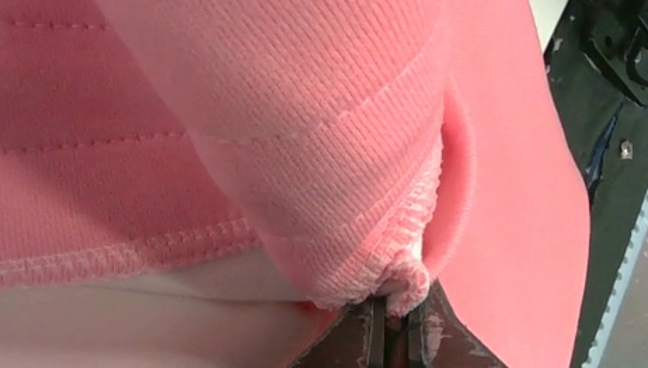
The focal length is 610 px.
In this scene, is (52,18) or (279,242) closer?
(279,242)

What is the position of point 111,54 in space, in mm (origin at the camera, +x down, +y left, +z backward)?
(-33, 54, -167)

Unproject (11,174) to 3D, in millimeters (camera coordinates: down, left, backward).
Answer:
(-2, 78, -164)

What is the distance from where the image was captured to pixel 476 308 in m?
0.20

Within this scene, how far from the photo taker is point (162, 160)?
6.60 inches

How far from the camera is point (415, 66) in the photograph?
10.0 centimetres

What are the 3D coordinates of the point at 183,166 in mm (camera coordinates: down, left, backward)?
(-5, 37, -168)

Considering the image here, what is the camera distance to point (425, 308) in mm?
110

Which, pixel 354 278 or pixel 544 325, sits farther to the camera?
pixel 544 325

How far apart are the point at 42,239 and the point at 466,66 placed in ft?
0.45

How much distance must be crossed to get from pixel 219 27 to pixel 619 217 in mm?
317

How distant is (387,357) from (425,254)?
0.04m

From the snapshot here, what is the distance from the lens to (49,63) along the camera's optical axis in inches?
6.54

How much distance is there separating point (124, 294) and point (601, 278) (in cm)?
26.4

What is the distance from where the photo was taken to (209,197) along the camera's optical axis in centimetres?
16.8

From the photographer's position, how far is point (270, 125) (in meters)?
0.10

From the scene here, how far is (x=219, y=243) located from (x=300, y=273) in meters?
0.06

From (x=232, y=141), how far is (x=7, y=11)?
9.8cm

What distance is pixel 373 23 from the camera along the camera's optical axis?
92mm

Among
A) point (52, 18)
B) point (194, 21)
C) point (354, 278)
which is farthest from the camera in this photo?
point (52, 18)

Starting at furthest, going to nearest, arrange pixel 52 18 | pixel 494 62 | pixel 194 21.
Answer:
pixel 494 62 > pixel 52 18 > pixel 194 21

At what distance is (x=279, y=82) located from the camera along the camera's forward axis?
9.3cm
